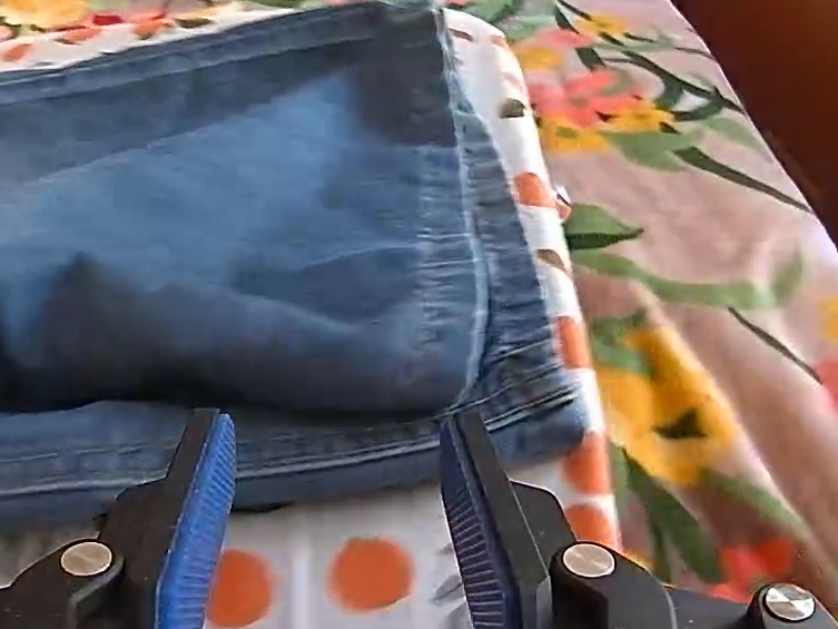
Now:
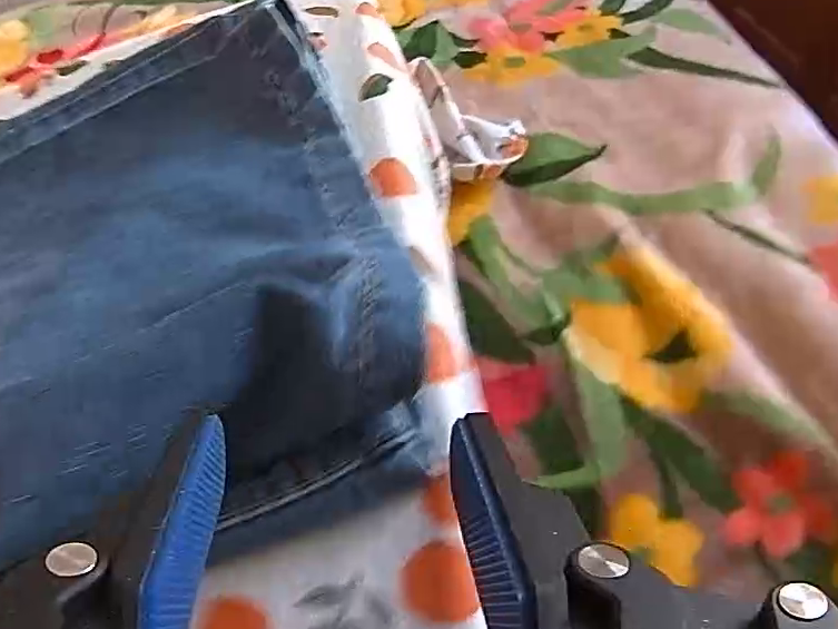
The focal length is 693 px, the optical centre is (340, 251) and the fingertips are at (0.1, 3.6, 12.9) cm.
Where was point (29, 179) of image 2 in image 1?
[156, 105]
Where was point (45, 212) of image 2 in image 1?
[161, 141]
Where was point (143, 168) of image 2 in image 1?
[264, 125]
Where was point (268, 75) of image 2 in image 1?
[412, 70]
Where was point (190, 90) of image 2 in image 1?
[333, 64]
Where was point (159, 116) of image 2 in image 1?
[295, 80]
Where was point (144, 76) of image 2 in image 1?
[297, 36]
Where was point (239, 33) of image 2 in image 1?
[402, 24]
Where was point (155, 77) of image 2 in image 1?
[309, 40]
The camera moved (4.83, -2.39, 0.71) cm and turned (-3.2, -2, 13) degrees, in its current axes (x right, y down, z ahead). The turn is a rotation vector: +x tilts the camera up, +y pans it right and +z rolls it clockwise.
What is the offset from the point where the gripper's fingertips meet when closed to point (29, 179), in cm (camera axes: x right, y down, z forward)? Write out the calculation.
In image 1: (156, 105)
Lens distortion: too large to triangulate
Depth by eye ≈ 26.6 cm
Right of the camera ≈ -12.9 cm
Down from the camera ≈ -3.0 cm
From the fingertips = (right, down, depth) − fingertips = (-12.9, -3.0, 26.6) − (0.1, 3.6, 12.9) = (-13.0, -6.6, 13.7) cm
Between the fingers? no
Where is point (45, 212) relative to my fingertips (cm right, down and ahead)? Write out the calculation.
In image 1: (161, 141)
Lens distortion: too large to triangulate
Depth by eye ≈ 25.2 cm
Right of the camera ≈ -11.5 cm
Down from the camera ≈ -1.6 cm
From the fingertips = (right, down, depth) − fingertips = (-11.5, -1.6, 25.2) − (0.1, 3.6, 12.9) = (-11.6, -5.2, 12.3) cm
Between the fingers? no
